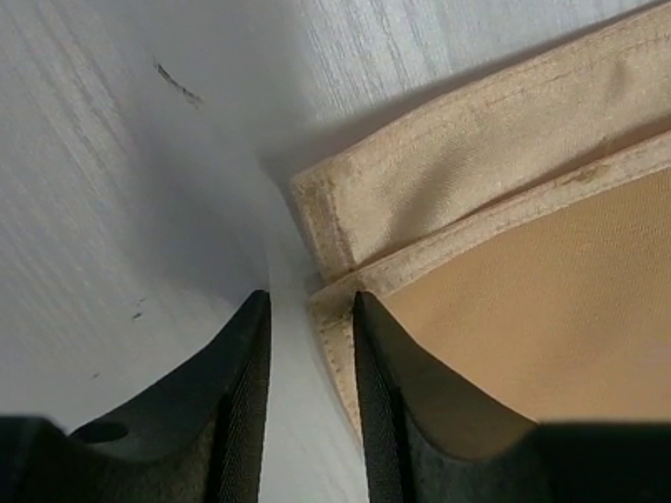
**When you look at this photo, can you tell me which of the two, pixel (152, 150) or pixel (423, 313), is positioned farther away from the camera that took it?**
pixel (423, 313)

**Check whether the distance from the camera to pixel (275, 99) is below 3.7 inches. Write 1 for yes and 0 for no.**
0

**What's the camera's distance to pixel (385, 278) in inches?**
about 6 inches

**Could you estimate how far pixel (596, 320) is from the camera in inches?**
about 7 inches

